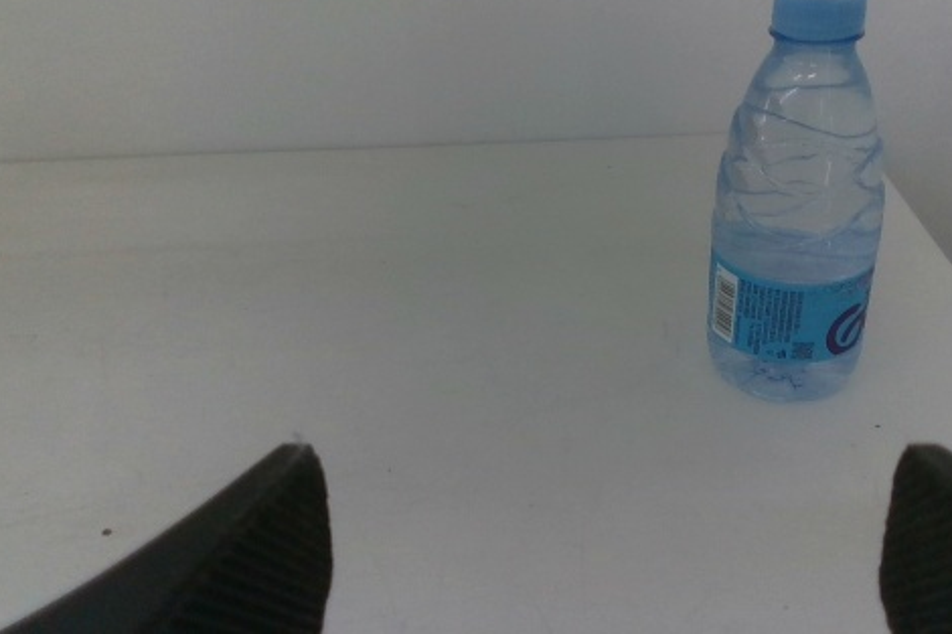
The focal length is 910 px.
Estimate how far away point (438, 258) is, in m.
0.511
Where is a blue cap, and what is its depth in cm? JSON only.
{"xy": [817, 15], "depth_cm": 30.9}
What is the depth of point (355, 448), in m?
0.376
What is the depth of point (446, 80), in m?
0.608
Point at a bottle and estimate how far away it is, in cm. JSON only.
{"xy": [799, 175], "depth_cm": 33.9}
